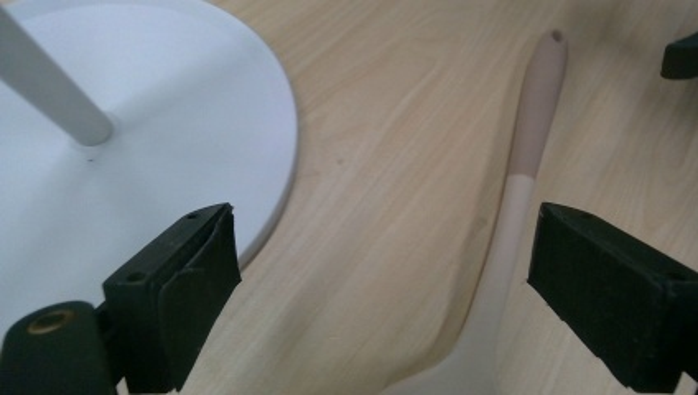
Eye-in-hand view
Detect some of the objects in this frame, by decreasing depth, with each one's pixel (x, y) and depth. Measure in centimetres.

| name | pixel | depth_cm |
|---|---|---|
| white round stand | [203, 112] | 19.2 |
| beige ladle | [469, 369] | 16.4 |

